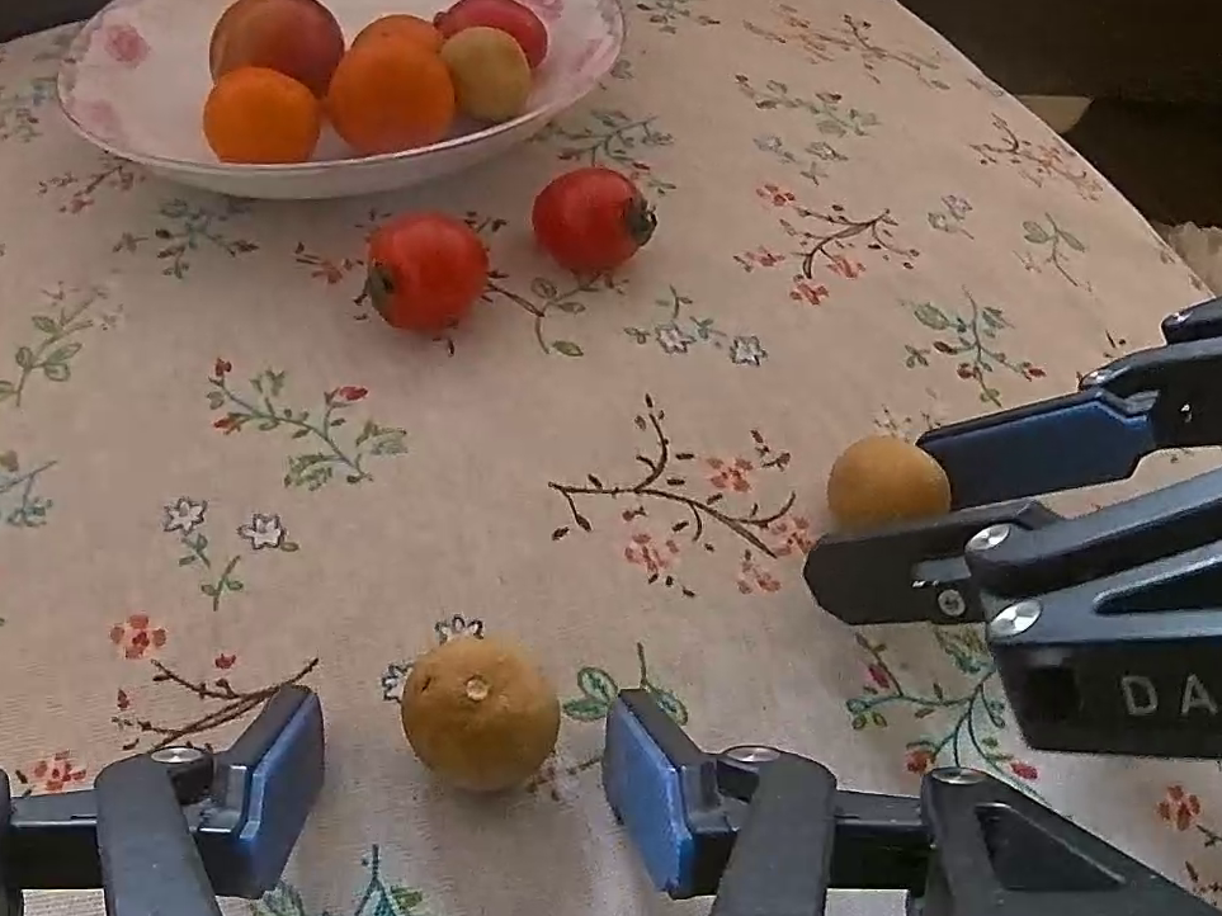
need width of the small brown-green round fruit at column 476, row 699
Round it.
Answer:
2 cm
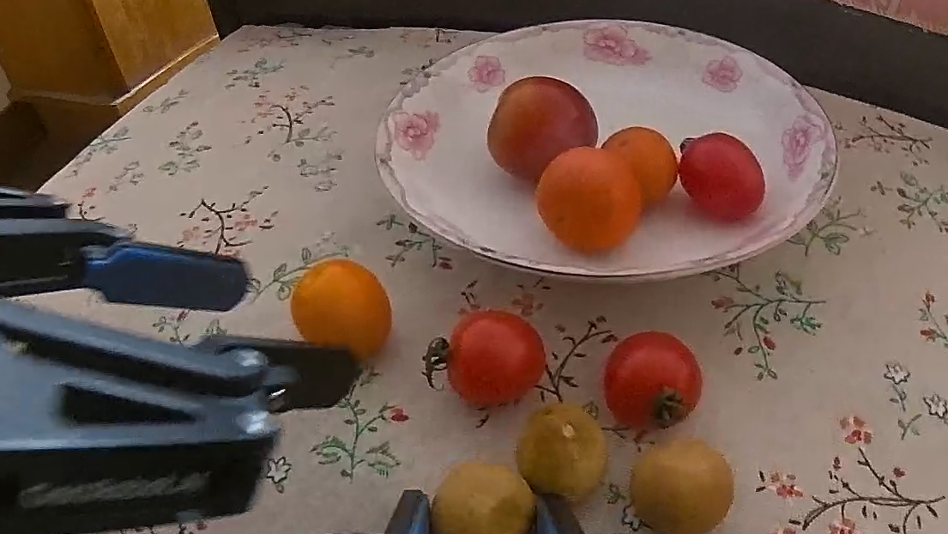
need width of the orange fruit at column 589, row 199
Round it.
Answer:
4 cm
